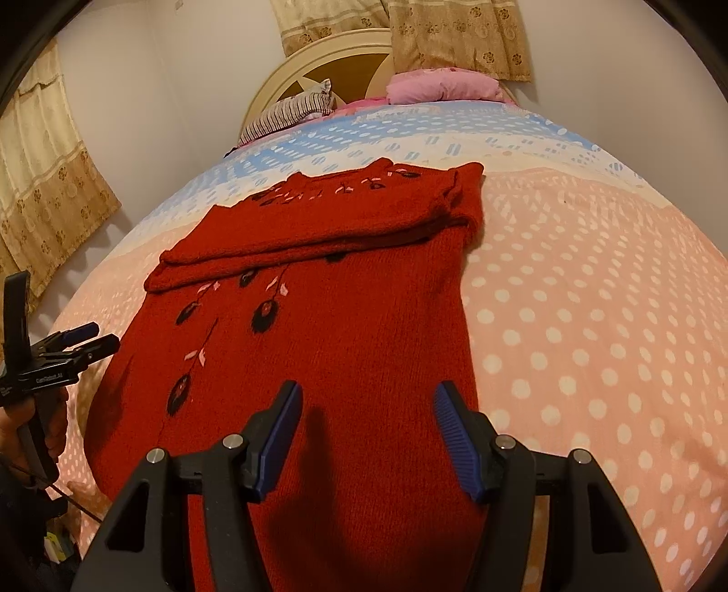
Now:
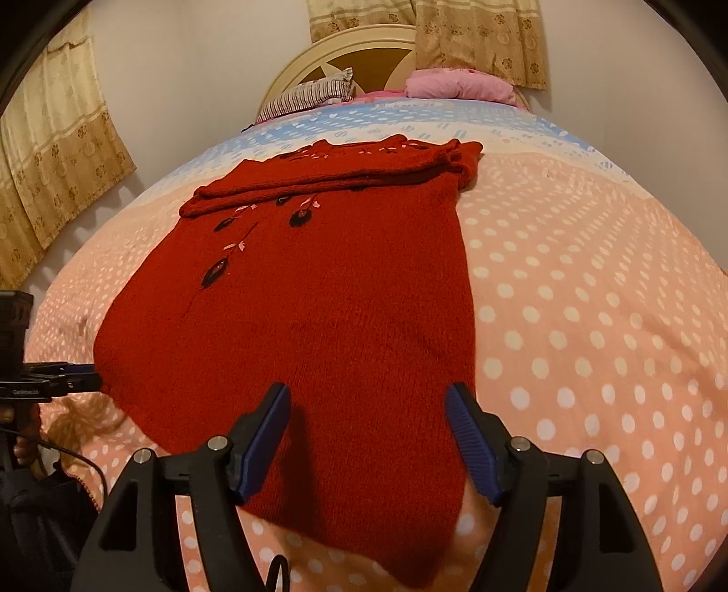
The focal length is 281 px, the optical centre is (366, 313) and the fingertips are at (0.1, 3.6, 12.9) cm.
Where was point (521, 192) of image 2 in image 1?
[542, 242]
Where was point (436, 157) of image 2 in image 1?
[432, 208]
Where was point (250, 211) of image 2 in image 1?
[212, 294]
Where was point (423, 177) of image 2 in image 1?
[417, 235]
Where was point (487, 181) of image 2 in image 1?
[497, 223]
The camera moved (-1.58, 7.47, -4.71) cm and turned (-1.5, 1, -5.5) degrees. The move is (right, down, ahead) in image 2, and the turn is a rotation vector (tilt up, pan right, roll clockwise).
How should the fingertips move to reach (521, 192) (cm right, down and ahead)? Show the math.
Same point in image 1: (542, 242)
Lens distortion: too large to triangulate
Depth by eye ≈ 23.7 cm
Right of the camera ≈ 15.8 cm
Down from the camera ≈ -12.5 cm
From the fingertips = (right, down, depth) − fingertips = (15.8, -12.5, 23.7) − (0.1, 3.6, 12.9) = (15.7, -16.1, 10.8) cm
Between the fingers? no
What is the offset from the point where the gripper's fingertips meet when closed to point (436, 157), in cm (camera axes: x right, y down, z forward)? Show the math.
Same point in image 1: (432, 208)
Lens distortion: too large to triangulate
Depth by eye ≈ 23.7 cm
Right of the camera ≈ 6.8 cm
Down from the camera ≈ -15.2 cm
From the fingertips = (right, down, depth) − fingertips = (6.8, -15.2, 23.7) − (0.1, 3.6, 12.9) = (6.7, -18.8, 10.8) cm
Between the fingers? no
